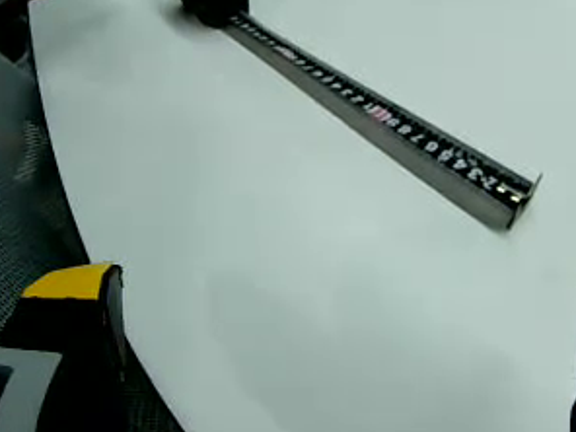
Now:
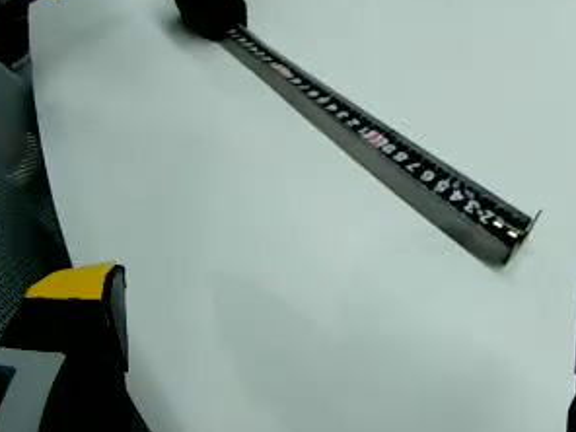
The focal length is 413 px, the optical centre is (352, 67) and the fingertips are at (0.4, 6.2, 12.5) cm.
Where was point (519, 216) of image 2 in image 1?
[521, 181]
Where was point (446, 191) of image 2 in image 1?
[450, 160]
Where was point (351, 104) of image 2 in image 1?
[354, 82]
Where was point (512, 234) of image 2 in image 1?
[515, 198]
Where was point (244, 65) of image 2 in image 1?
[248, 50]
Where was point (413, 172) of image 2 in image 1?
[417, 143]
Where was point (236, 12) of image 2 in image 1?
out of view
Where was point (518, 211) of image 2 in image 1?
[520, 176]
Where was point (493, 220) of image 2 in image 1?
[496, 186]
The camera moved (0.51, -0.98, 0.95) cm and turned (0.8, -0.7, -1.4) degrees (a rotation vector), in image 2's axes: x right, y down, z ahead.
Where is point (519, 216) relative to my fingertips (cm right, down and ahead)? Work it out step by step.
Match in image 1: (521, 181)
Lens distortion: too large to triangulate
Depth by eye ~ 18.4 cm
Right of the camera ~ 8.3 cm
Down from the camera ~ 7.4 cm
Offset = (right, down, depth) - fingertips = (8.3, 7.4, 18.4) - (0.4, 6.2, 12.5) = (7.9, 1.2, 5.9) cm
Between the fingers? no
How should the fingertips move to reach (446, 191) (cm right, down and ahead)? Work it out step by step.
Match in image 1: (450, 160)
Lens distortion: too large to triangulate
Depth by eye ~ 20.4 cm
Right of the camera ~ 4.9 cm
Down from the camera ~ 6.4 cm
Offset = (right, down, depth) - fingertips = (4.9, 6.4, 20.4) - (0.4, 6.2, 12.5) = (4.5, 0.2, 7.9) cm
Between the fingers? no
